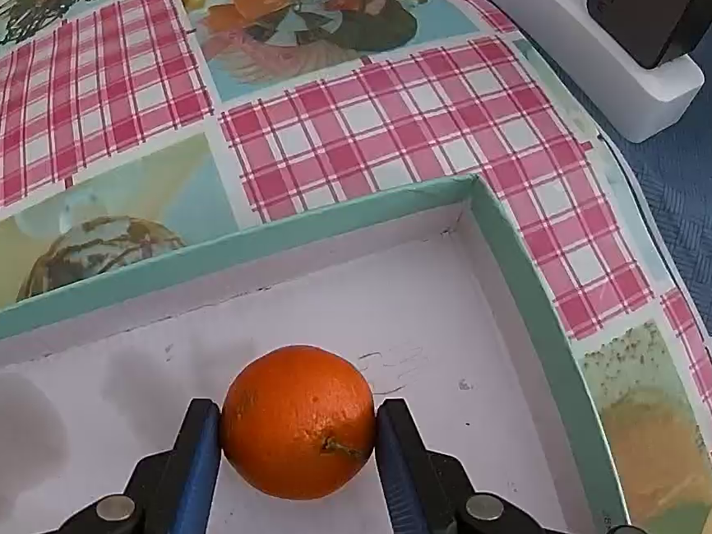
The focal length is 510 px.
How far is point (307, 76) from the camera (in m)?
0.18
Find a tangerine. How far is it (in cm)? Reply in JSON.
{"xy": [297, 410], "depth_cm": 10.7}
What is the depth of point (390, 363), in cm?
14.4
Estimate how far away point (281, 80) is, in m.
0.18
